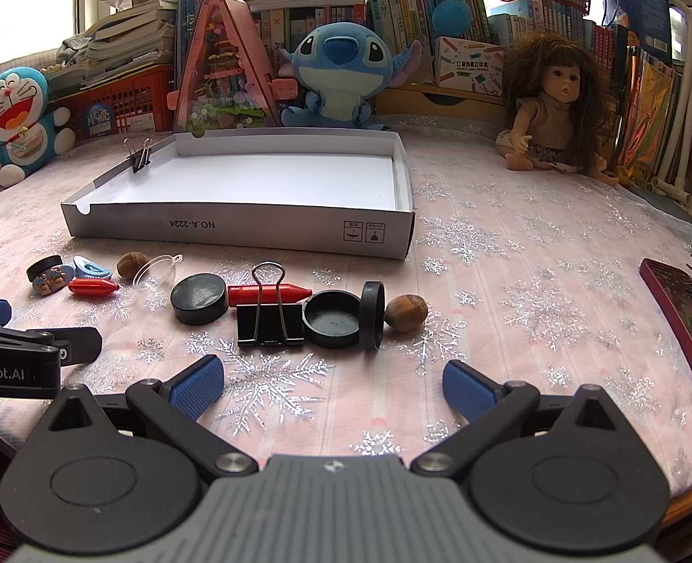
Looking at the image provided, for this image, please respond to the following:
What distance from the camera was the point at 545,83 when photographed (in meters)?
0.389

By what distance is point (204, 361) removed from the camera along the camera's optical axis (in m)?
0.119

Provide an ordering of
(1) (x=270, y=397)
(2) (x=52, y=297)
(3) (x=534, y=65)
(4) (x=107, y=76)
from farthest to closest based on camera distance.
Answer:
(4) (x=107, y=76), (3) (x=534, y=65), (2) (x=52, y=297), (1) (x=270, y=397)

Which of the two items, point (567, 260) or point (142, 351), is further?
point (567, 260)

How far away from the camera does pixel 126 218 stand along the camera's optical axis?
0.735 ft

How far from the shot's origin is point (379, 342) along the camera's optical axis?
0.169m

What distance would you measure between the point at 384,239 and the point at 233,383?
0.421 feet

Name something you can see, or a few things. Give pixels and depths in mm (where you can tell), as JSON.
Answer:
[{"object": "clear half-dome", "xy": [153, 271]}, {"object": "small binder clip", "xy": [138, 159], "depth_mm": 327}, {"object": "large black binder clip", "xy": [270, 325], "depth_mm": 166}, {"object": "pink snowflake tablecloth", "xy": [501, 271], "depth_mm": 224}, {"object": "black cap", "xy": [333, 325], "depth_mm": 173}, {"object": "shallow white cardboard box", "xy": [229, 226], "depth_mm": 223}]

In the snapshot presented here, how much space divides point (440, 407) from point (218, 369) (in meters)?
0.097

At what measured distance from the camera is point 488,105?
1.664 ft

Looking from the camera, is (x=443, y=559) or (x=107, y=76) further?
(x=107, y=76)

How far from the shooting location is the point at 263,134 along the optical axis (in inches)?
15.67

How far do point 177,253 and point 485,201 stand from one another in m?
0.282

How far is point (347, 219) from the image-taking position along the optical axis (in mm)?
214

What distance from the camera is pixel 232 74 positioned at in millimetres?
433

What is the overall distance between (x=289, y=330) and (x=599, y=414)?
137 millimetres

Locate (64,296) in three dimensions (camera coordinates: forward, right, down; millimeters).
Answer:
(182, -197, 11)

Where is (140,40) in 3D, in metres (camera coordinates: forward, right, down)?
(0.428, -0.370, -0.441)
